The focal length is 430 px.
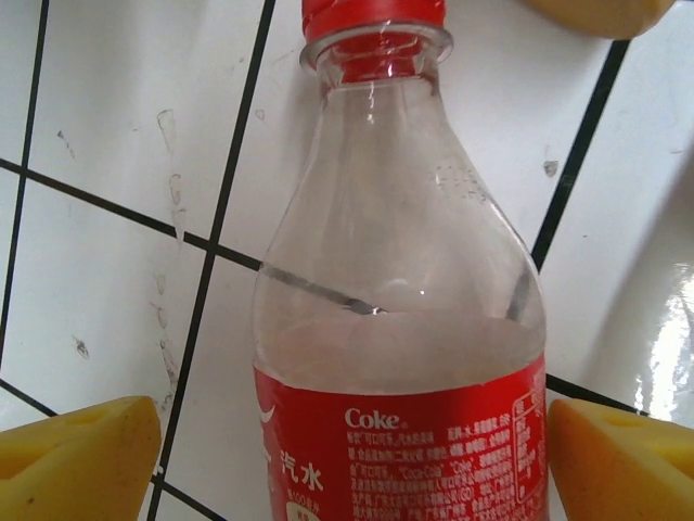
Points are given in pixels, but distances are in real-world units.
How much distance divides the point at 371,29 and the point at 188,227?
9.8 centimetres

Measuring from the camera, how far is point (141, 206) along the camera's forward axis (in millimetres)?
160

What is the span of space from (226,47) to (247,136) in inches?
1.19

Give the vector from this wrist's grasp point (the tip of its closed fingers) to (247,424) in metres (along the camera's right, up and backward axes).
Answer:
(-0.036, -0.024, -0.059)

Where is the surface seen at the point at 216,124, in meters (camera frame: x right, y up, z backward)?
(-0.044, 0.047, -0.145)

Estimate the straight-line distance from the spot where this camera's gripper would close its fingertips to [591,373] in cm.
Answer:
6.7

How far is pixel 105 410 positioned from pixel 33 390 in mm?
147

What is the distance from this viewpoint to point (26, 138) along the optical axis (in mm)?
177

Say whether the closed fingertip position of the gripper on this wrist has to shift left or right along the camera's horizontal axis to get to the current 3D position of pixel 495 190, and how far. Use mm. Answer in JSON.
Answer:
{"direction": "right", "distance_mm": 39}

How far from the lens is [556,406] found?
0.09 metres

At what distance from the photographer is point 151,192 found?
0.516 feet

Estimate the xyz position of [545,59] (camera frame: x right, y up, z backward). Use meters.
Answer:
(0.052, 0.052, -0.109)

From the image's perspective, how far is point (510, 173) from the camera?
0.377 ft

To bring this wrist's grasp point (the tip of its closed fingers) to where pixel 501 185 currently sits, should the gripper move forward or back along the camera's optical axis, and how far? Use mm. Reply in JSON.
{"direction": "forward", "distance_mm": 22}

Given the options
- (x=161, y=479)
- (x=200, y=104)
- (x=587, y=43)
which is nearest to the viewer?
(x=587, y=43)

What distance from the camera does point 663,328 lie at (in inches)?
4.18

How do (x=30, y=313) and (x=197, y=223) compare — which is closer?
(x=197, y=223)

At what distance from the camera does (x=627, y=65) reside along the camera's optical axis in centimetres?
10.3

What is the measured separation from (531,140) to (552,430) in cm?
7.1

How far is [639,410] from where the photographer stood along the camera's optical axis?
110 mm

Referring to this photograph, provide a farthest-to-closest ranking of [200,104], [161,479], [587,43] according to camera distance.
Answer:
1. [161,479]
2. [200,104]
3. [587,43]

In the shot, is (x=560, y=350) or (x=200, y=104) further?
(x=200, y=104)

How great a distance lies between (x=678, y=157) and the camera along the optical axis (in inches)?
4.00

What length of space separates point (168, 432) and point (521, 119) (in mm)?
164

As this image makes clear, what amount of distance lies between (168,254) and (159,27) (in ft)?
0.26

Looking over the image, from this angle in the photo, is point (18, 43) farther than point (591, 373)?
Yes

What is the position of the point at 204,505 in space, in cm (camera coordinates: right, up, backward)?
(-5.4, -9.3, -16.4)
